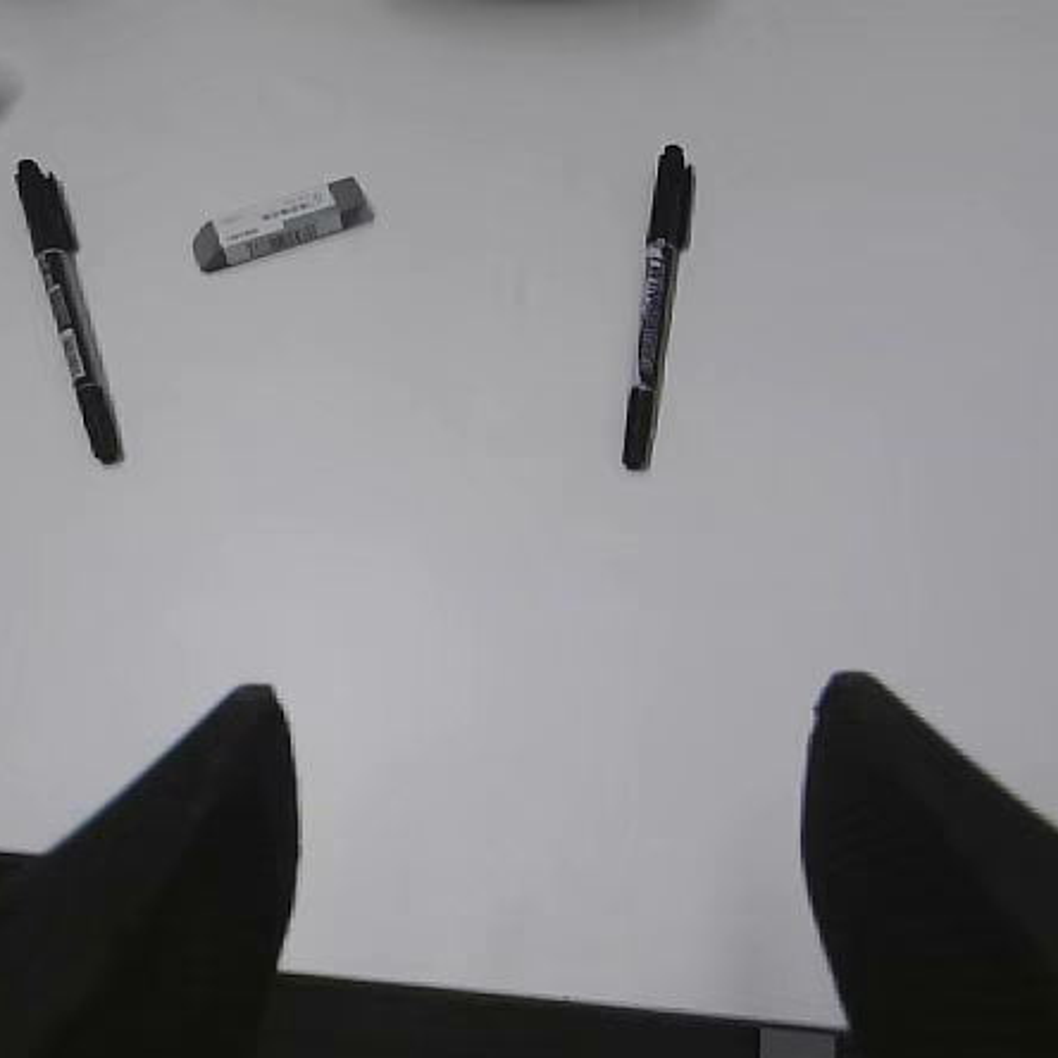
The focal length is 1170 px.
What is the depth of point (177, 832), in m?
0.089
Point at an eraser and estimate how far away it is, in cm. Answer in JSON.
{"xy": [268, 227], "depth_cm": 42.4}
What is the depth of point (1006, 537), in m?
0.374
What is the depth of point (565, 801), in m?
0.336
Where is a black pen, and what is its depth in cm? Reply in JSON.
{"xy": [41, 191], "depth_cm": 43.5}
